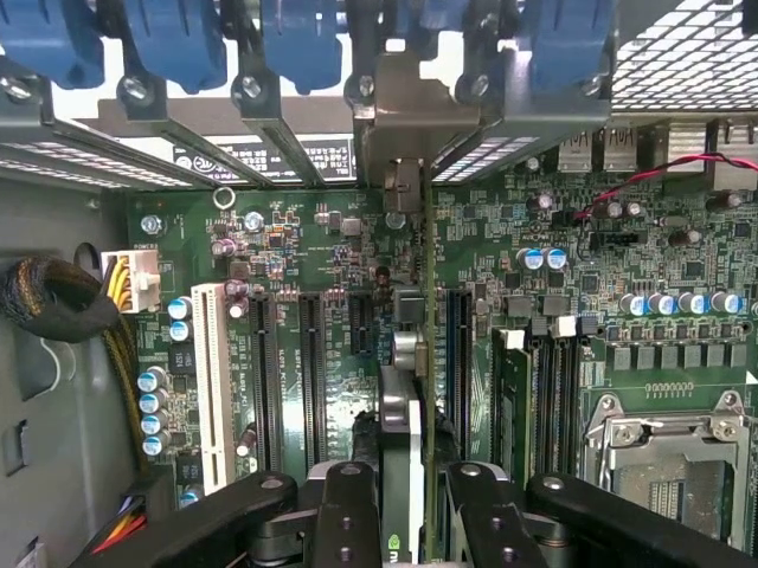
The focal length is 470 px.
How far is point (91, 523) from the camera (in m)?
0.172
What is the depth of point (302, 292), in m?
0.194
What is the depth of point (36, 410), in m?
0.146
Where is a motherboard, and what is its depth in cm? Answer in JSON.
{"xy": [332, 250], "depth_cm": 19.4}
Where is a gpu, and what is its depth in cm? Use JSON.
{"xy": [400, 414], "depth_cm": 13.4}
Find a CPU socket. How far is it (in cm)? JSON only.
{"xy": [668, 454], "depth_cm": 20.6}
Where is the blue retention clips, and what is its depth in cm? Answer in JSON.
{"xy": [296, 42], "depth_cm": 7.0}
